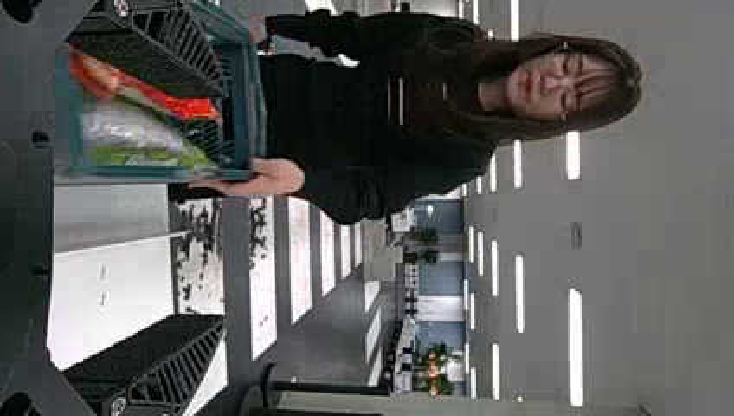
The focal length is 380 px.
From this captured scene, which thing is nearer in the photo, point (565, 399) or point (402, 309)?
point (565, 399)

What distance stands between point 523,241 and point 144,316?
610.3 cm

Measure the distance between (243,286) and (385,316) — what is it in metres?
7.644

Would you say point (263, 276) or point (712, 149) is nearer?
point (712, 149)

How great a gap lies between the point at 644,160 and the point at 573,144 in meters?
1.243

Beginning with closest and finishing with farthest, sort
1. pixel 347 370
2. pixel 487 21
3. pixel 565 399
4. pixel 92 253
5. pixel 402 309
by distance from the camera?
1. pixel 92 253
2. pixel 565 399
3. pixel 347 370
4. pixel 487 21
5. pixel 402 309

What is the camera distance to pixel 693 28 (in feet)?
7.014

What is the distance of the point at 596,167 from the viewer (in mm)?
3355

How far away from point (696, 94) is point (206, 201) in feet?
9.211

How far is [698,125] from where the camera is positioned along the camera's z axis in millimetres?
2099

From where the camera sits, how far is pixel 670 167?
233.6 cm

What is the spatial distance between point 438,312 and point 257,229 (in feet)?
40.556

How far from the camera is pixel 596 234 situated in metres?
3.363

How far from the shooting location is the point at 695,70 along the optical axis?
212.9cm

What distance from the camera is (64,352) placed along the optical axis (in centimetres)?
45.7

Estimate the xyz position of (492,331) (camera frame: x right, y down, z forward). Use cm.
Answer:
(287.7, 288.9, 859.3)

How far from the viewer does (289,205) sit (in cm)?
324.5

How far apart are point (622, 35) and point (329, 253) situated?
136.25 inches

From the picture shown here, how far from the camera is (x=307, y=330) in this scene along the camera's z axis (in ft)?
11.863

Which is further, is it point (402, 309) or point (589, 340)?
point (402, 309)

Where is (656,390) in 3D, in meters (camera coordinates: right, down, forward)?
(1.943, 1.240, 2.495)

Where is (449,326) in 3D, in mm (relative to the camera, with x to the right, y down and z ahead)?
(3000, 4413, 13718)

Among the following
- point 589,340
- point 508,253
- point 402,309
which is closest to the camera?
point 589,340
